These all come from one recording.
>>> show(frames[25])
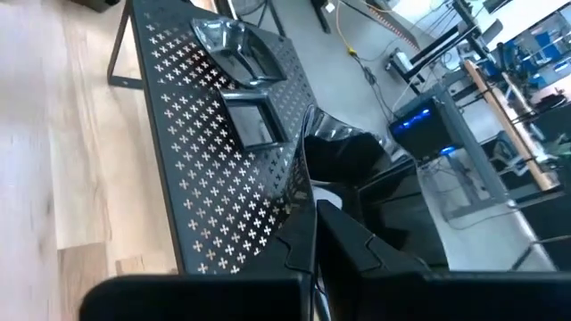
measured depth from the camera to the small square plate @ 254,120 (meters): 0.29
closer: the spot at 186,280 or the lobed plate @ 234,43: spot at 186,280
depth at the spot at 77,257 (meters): 0.27
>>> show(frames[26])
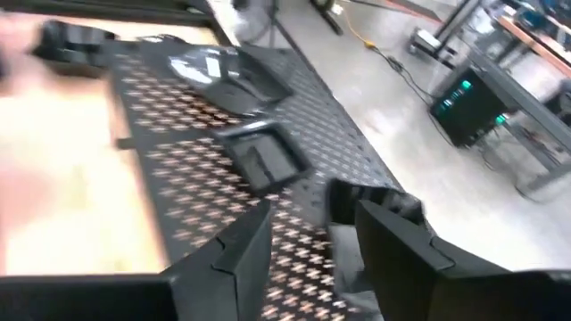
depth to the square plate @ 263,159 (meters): 0.23
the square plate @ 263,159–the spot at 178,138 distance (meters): 0.07
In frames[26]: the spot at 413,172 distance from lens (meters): 1.94
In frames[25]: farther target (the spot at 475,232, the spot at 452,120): spot at 475,232
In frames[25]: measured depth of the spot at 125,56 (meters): 0.40
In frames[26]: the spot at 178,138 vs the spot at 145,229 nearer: spot at 178,138
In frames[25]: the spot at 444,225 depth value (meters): 2.53
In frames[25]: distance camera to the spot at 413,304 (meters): 0.04
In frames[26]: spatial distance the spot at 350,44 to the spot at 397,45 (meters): 0.78
